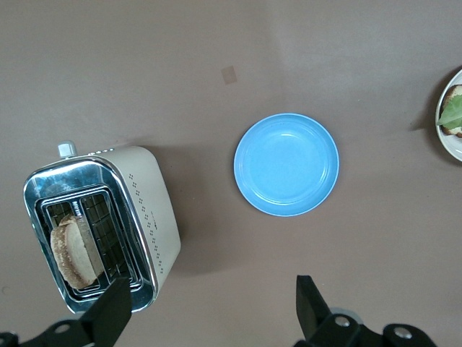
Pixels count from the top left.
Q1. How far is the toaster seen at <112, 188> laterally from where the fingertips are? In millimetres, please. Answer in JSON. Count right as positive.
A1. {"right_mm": -157}

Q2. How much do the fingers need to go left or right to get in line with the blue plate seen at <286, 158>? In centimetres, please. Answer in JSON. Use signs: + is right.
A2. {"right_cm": 11.3}

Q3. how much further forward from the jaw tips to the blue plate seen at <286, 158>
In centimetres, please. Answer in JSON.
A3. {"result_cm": 38.9}

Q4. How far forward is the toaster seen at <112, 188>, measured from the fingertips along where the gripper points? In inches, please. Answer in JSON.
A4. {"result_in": 8.9}

